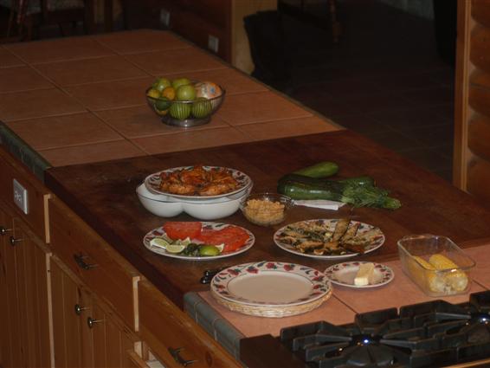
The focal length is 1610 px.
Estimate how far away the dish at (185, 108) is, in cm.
466.4
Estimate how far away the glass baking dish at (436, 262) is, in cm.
345.1
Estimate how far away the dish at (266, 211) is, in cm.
382.7
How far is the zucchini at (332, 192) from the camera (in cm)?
394.7
